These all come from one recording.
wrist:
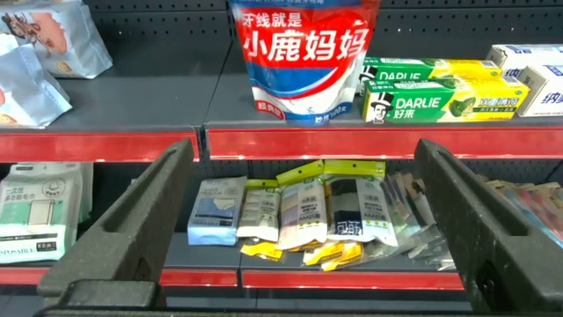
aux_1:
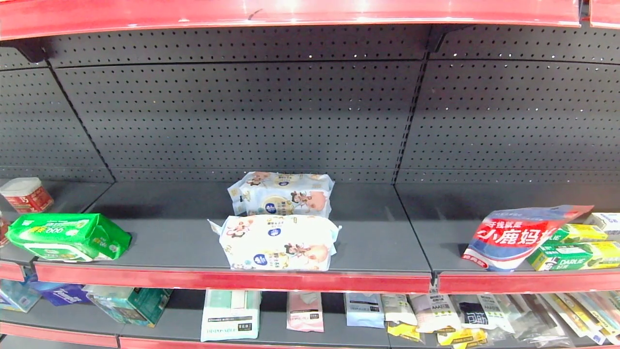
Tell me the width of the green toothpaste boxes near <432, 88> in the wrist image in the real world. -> about 0.053 m
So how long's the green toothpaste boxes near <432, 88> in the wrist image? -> about 0.199 m
